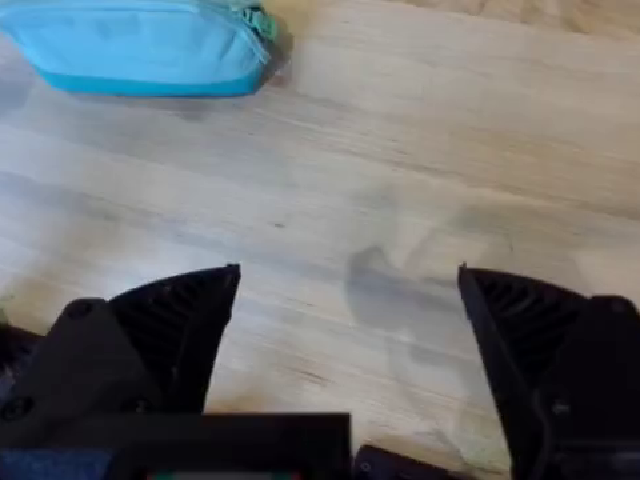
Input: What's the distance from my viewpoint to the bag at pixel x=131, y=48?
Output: About 40.2 centimetres
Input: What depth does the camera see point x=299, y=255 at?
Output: About 44.3 centimetres
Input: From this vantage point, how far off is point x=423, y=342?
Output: About 42.0 centimetres
